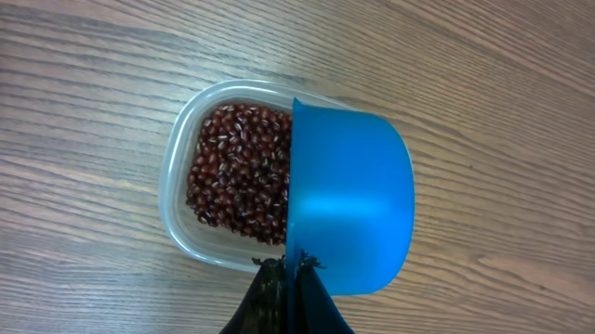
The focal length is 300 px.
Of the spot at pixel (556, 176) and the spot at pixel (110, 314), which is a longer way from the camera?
The spot at pixel (556, 176).
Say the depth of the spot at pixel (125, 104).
That's 0.226m.
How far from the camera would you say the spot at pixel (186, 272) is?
It's about 0.256m away.
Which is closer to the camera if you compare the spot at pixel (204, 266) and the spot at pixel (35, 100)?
The spot at pixel (35, 100) is in front.
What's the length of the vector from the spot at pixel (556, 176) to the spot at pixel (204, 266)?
Around 0.392m.
